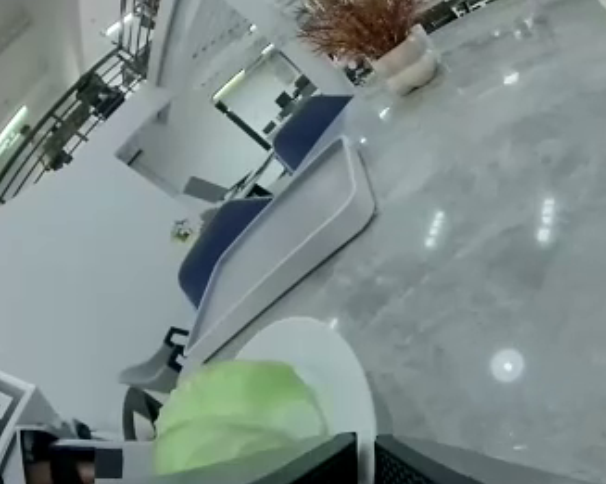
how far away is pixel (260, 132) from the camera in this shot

Looks like 600.1 cm.

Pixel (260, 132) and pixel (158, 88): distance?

Roughly 222.3 cm in a straight line.

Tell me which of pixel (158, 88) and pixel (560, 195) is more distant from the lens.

My answer is pixel (158, 88).

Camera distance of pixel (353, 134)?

Looks like 54.5 cm.

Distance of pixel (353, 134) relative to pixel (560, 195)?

Straight line: 46.0 cm.

